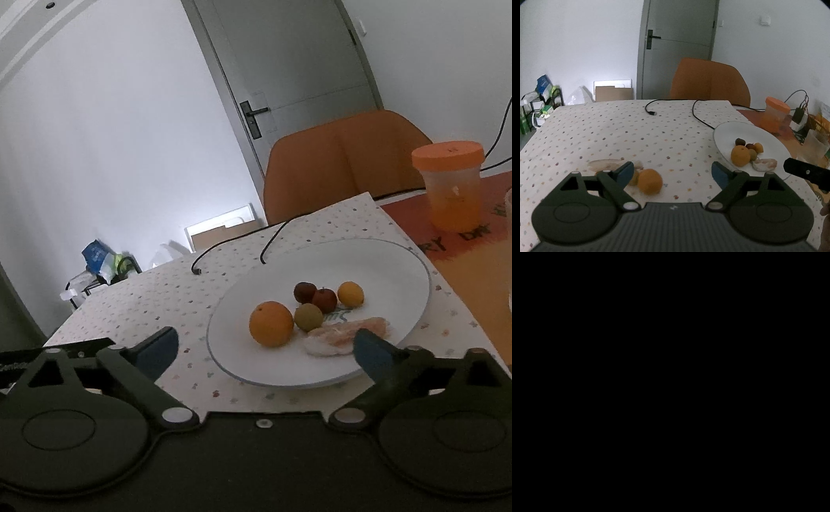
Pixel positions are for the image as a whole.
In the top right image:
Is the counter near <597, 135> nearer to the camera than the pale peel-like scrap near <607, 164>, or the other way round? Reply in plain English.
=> The pale peel-like scrap is nearer.
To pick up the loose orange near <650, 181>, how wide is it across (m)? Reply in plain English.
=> 0.037m, roughly.
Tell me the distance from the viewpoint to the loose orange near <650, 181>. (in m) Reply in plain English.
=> Maybe 0.192m.
